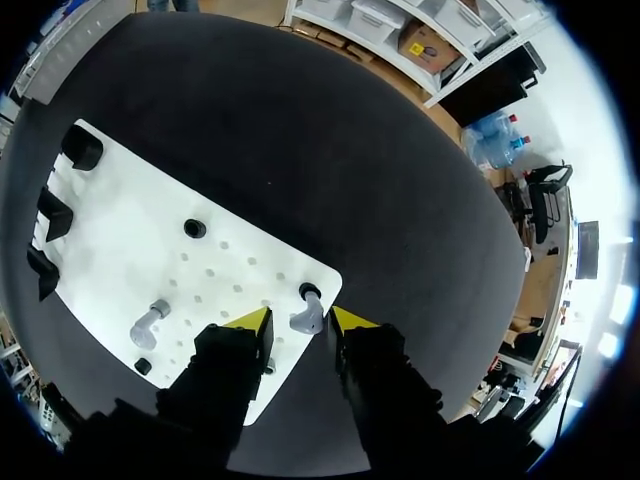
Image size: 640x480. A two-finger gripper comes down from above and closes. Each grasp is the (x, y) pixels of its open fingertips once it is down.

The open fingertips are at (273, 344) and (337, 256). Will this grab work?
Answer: Yes

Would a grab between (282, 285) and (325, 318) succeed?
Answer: Yes

